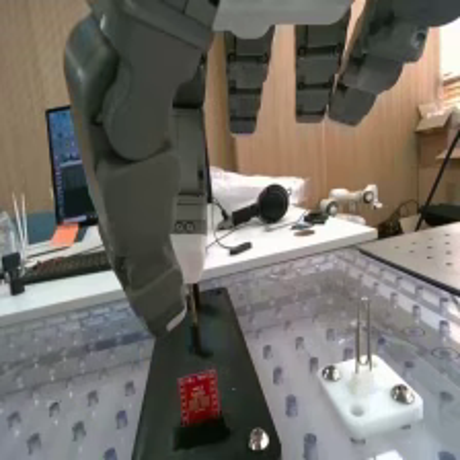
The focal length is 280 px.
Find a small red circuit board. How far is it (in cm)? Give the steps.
Location: (200, 399)
Edges: (181, 400), (217, 395)
Size in pixels = √((217 − 181)² + (400 − 395)²) = 36 px
Real size ≈ 1.8 cm
Depth = focal length × real size ÷ size in pixels = 280 × 1.8 ÷ 36 = 14.0 cm
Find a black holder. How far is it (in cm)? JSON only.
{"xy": [161, 434], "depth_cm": 14.3}
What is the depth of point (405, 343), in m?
0.188
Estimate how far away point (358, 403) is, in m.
0.142
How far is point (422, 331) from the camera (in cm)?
19.7
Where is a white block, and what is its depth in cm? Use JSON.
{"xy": [364, 405], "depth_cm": 14.0}
